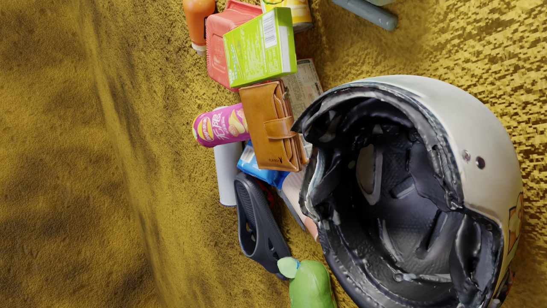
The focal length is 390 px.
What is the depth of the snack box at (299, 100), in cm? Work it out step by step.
Edges: (281, 77), (309, 156)
True span across the line of sight ~ 12.7 cm
Span in the image = sqrt((309 - 281)**2 + (156 - 77)**2) = 84 px
Depth = focal length * true span / span in the image = 390 * 12.7 / 84 = 59.0 cm
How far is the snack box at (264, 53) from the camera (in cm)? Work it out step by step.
Edges: (260, 14), (269, 80)
True span across the line of sight ~ 9.6 cm
Span in the image = sqrt((269 - 260)**2 + (80 - 14)**2) = 67 px
Depth = focal length * true span / span in the image = 390 * 9.6 / 67 = 55.9 cm
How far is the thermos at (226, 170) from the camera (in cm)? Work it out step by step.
Edges: (227, 143), (227, 206)
True span across the line of sight ~ 14.3 cm
Span in the image = 206 - 143 = 63 px
Depth = focal length * true span / span in the image = 390 * 14.3 / 63 = 88.5 cm
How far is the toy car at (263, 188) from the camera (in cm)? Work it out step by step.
Edges: (251, 176), (271, 208)
True span across the line of sight ~ 8.2 cm
Span in the image = sqrt((271 - 251)**2 + (208 - 176)**2) = 38 px
Depth = focal length * true span / span in the image = 390 * 8.2 / 38 = 84.2 cm
